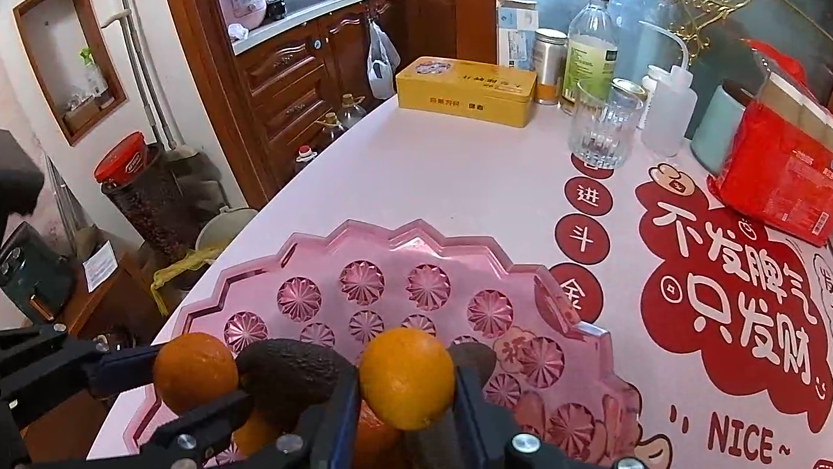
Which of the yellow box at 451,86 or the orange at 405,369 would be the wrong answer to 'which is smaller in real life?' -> The yellow box
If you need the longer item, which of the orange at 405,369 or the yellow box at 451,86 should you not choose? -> The orange
